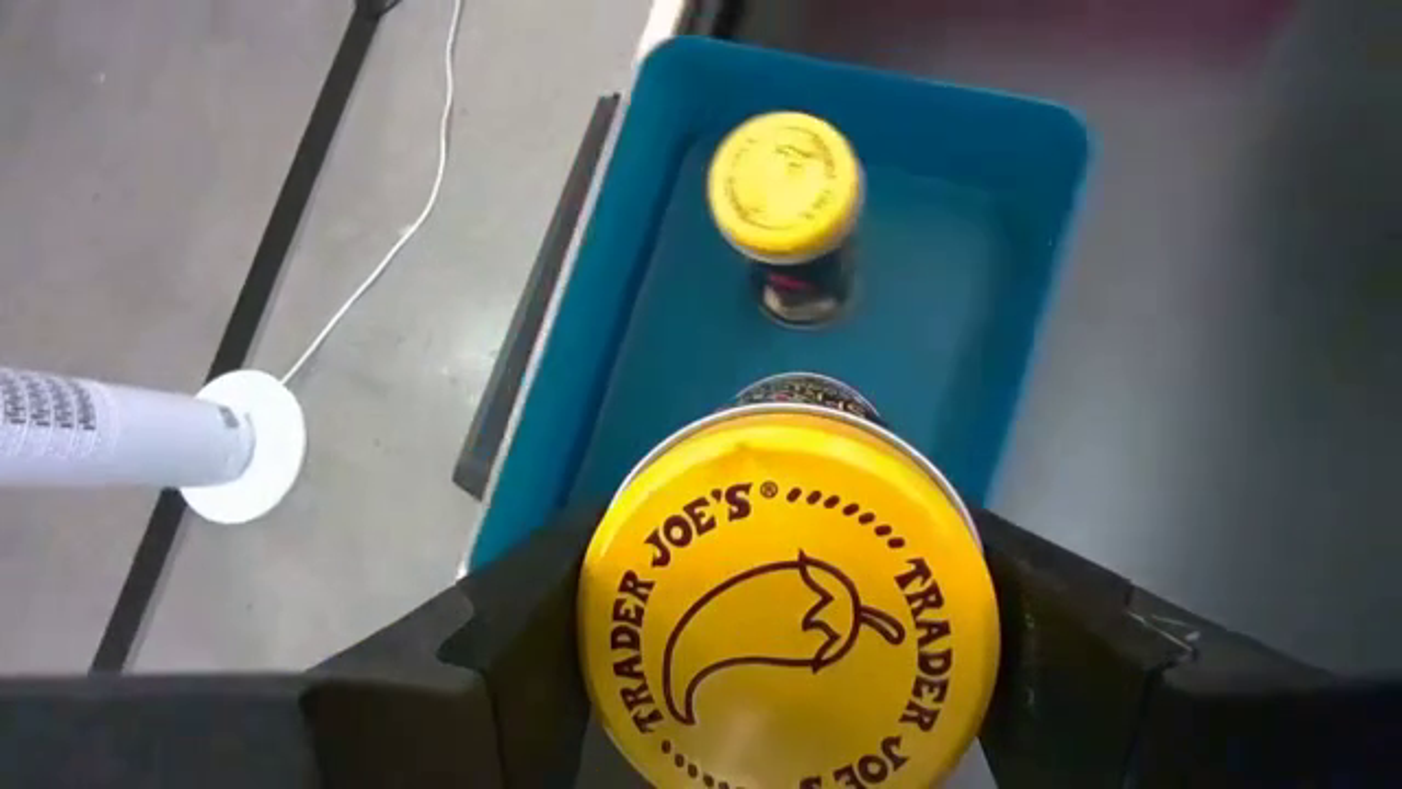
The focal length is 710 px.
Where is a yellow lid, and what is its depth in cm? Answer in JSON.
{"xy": [791, 612], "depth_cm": 7.5}
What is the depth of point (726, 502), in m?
0.075
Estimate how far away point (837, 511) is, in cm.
7.4
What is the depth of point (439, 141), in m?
1.377
